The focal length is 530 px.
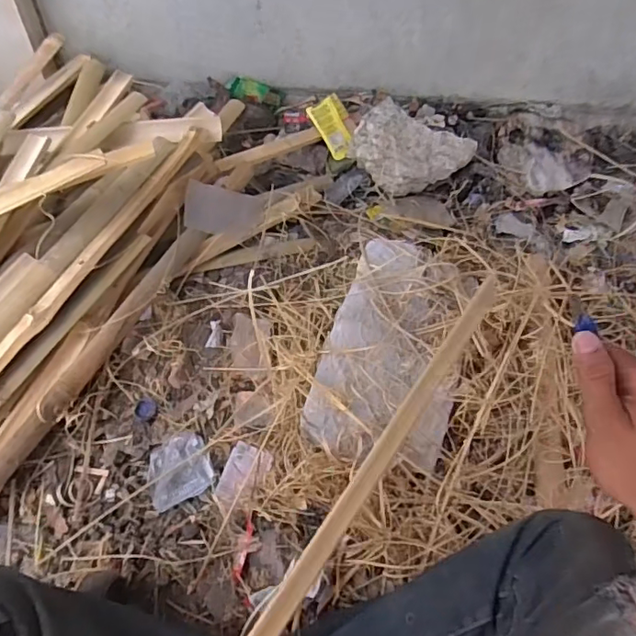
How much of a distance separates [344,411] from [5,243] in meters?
0.533

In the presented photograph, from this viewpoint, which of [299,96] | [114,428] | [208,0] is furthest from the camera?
[299,96]

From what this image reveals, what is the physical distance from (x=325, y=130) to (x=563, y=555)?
2.752 feet

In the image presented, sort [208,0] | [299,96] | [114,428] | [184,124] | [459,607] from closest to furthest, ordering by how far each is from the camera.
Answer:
[459,607] < [114,428] < [184,124] < [208,0] < [299,96]

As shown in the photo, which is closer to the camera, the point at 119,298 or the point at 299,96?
the point at 119,298

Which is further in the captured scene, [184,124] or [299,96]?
[299,96]

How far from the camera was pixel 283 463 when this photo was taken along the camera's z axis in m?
0.738

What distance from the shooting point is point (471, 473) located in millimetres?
714

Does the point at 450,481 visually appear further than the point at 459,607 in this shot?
Yes

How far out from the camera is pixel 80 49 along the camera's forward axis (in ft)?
3.417

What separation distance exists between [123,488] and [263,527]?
7.95 inches

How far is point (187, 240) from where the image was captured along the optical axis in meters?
0.880

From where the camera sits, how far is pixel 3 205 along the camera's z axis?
28.34 inches

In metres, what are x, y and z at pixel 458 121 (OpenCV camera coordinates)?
(0.299, -0.419, 1.126)

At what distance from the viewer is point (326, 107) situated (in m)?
1.057

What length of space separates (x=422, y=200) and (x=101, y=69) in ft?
2.132

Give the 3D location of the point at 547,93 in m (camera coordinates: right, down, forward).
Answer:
(0.485, -0.475, 1.115)

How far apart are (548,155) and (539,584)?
2.887ft

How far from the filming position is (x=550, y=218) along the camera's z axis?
105.2cm

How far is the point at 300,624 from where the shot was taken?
0.656 metres

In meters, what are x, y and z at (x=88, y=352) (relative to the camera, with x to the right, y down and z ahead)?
(-0.326, 0.049, 0.750)

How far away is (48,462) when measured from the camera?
28.46 inches

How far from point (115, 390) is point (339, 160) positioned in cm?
60.5
